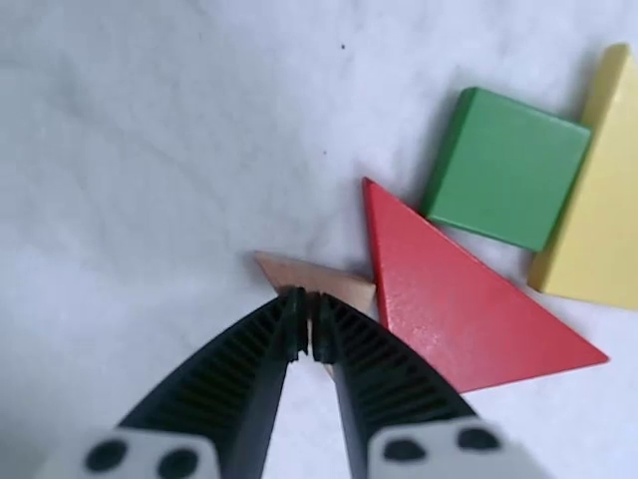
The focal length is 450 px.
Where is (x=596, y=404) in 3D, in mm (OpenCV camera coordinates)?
(96, 58, 153)

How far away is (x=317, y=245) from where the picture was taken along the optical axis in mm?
128

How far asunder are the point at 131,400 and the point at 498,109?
13.0cm

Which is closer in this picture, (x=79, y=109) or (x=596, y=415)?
(x=79, y=109)

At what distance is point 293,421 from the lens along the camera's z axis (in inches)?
5.62

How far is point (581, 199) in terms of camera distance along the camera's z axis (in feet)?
0.390

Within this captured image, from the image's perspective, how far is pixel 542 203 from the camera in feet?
0.388

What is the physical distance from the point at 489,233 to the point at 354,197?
37mm

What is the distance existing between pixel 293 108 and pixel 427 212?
44mm

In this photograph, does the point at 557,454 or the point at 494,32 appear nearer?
the point at 494,32

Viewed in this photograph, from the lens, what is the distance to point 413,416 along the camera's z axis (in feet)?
0.268

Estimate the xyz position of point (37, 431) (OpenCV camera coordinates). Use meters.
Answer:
(-0.082, 0.059, 0.134)

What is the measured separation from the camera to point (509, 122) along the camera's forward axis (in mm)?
113

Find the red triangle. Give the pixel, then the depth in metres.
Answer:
[458,298], 0.127 metres

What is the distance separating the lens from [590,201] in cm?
11.9

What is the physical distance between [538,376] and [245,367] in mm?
91

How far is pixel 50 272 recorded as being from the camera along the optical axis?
0.401ft
